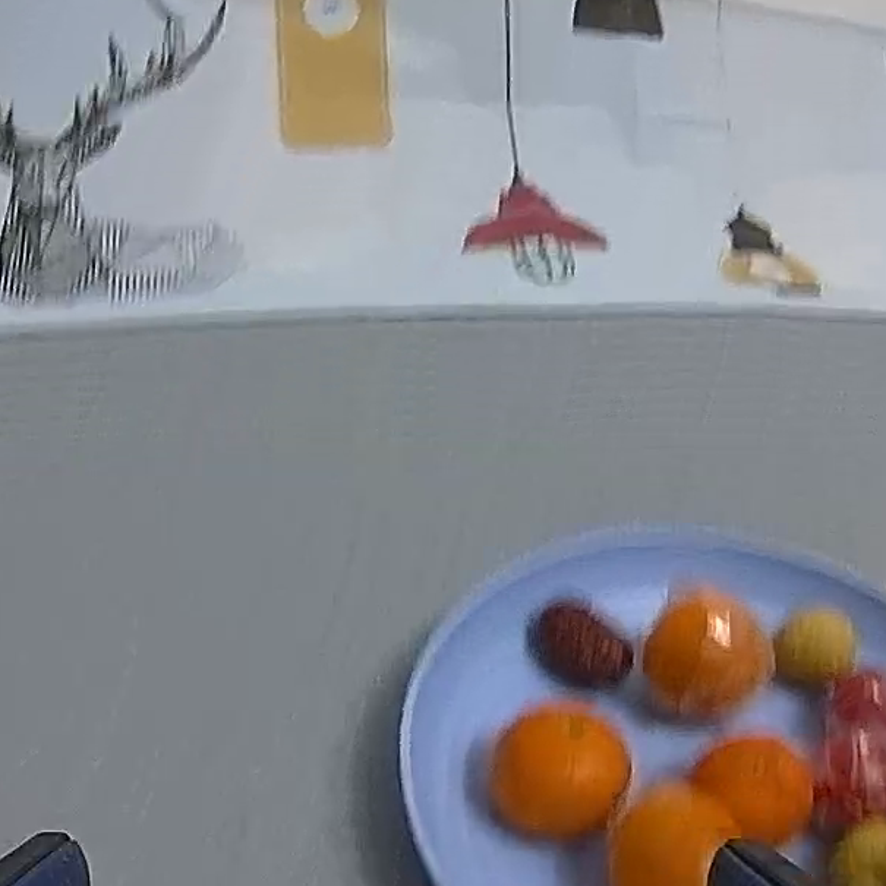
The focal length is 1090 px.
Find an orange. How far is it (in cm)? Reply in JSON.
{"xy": [563, 769], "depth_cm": 28.2}
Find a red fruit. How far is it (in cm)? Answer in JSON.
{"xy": [863, 769], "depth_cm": 29.0}
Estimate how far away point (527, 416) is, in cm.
45.5
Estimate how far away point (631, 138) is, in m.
0.584
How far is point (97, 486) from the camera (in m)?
0.395
